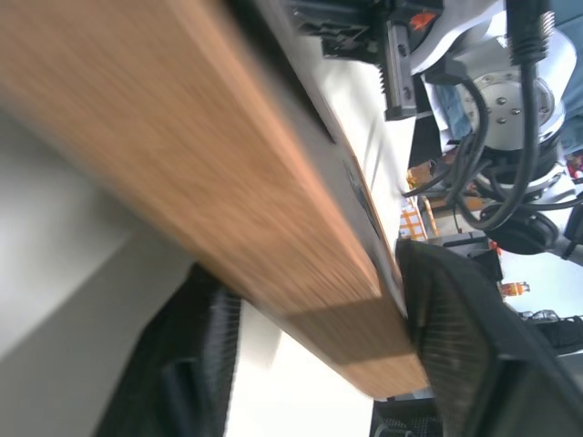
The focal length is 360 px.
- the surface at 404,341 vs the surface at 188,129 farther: the surface at 404,341
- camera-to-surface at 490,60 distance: 23.0 cm
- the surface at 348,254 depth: 6.4 cm
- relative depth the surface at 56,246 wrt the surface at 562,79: -15.5 cm
